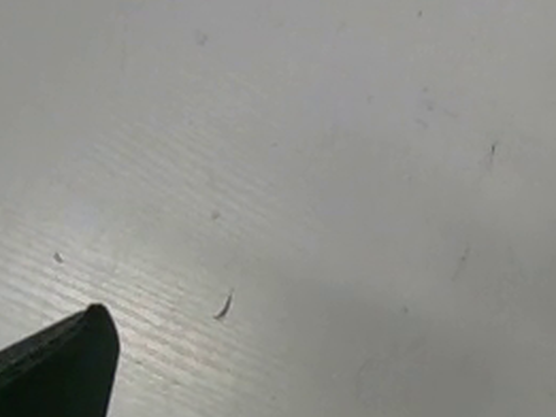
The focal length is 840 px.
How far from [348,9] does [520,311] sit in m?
0.162

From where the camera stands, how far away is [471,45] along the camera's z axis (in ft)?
1.302

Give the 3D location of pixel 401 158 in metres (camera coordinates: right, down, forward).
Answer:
(0.057, -0.023, 0.377)

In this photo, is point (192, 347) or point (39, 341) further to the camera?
point (192, 347)

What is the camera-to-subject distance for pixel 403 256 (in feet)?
1.199

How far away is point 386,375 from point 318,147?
105mm

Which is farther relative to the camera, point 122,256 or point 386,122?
point 386,122

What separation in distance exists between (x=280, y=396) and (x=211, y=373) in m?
0.029

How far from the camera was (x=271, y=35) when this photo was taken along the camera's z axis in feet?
1.263

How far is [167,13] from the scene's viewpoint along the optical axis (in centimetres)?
38.1

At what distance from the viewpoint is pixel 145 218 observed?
1.169 feet

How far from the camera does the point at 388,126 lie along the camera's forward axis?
0.380 m

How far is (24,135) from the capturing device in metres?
0.359

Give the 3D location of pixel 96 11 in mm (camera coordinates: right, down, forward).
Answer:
(-77, -85, 378)

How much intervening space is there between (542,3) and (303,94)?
0.134 metres

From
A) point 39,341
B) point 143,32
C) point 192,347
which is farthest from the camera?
point 143,32

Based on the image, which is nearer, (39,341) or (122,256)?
(39,341)

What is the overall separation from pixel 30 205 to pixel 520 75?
9.07 inches

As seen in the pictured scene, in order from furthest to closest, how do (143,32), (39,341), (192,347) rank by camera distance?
(143,32) → (192,347) → (39,341)

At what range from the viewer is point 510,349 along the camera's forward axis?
360 millimetres

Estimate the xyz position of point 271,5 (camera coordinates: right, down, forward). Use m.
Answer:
(-0.002, -0.093, 0.389)

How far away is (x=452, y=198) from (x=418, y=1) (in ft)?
0.325

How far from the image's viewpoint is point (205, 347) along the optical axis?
13.59 inches
